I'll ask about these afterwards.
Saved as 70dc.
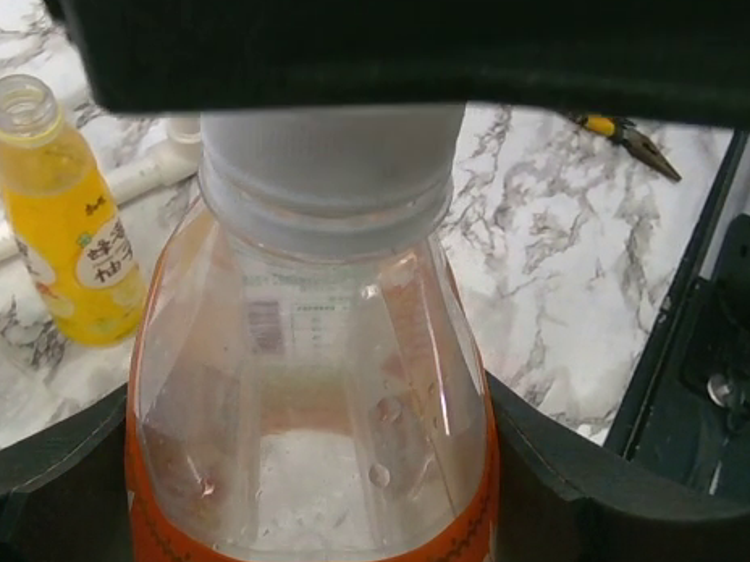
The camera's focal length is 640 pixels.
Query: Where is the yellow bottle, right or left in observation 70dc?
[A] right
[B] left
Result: [B] left
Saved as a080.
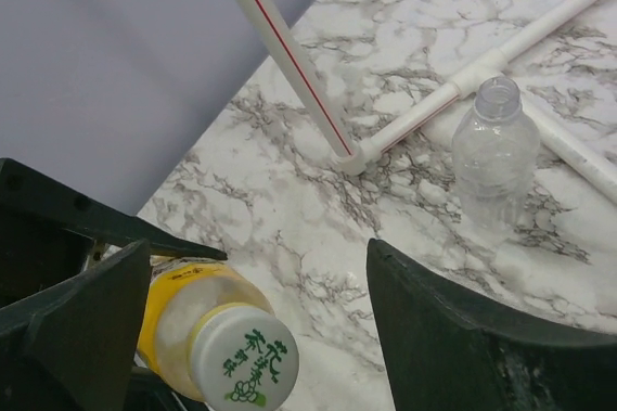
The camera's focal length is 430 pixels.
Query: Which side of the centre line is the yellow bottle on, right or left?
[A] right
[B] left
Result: [B] left
